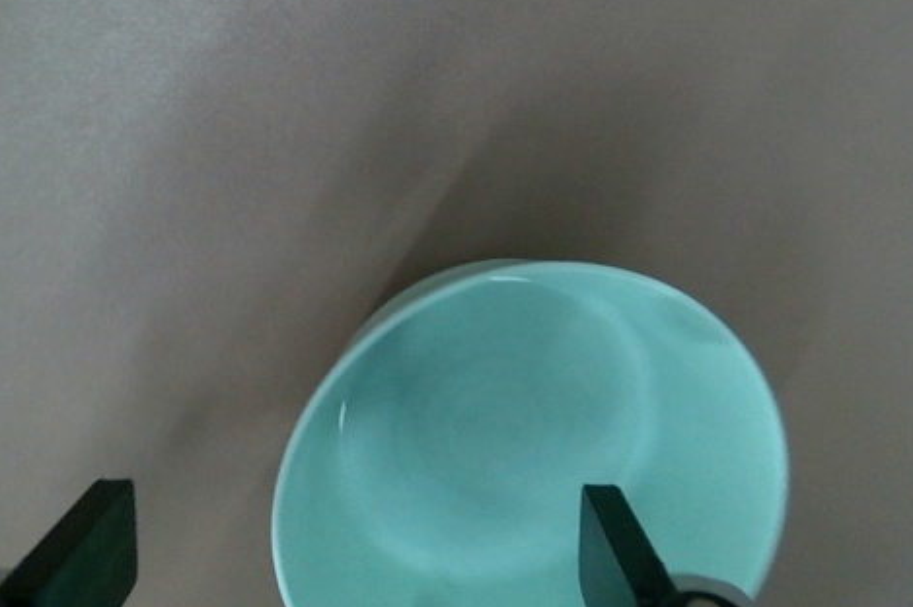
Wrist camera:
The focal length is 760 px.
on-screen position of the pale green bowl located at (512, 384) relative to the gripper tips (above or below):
above
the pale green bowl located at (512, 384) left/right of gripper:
right
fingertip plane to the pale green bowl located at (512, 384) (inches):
1.4
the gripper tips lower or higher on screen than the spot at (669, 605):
higher
